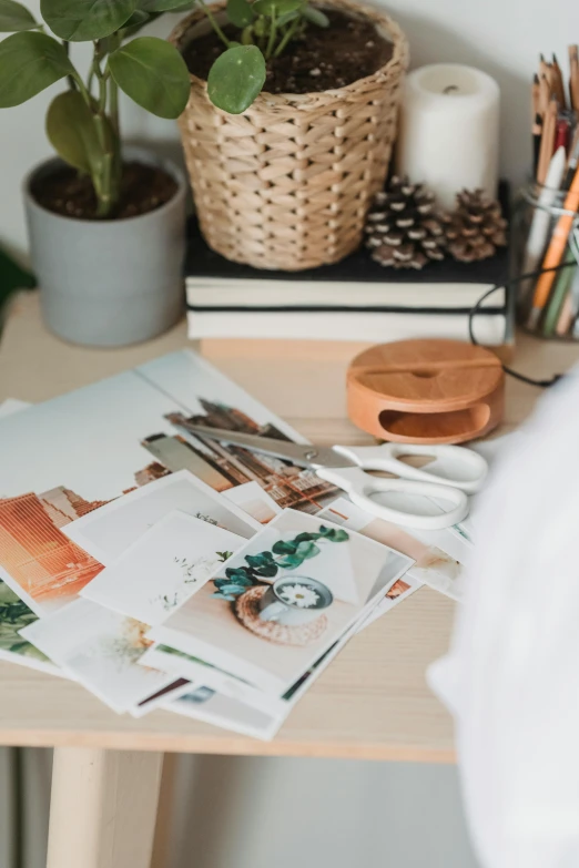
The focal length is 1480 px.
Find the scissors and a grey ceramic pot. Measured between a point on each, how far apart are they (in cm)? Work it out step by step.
Scissors: at (381, 493), depth ~ 100.8 cm
Grey ceramic pot: at (109, 266), depth ~ 110.8 cm
Offset across the image ~ 25.7 cm
Depth offset = 110.8 - 100.8 = 10.0 cm
Total distance = sqrt(offset across the image**2 + depth offset**2) = sqrt(25.7**2 + 10.0**2) = 27.6 cm
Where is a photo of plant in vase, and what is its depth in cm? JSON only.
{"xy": [282, 601], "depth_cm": 92.3}
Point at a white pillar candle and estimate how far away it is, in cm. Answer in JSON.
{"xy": [449, 130], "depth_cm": 111.0}
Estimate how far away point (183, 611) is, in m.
0.91
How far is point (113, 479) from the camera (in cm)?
102.4
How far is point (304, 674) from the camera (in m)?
0.88
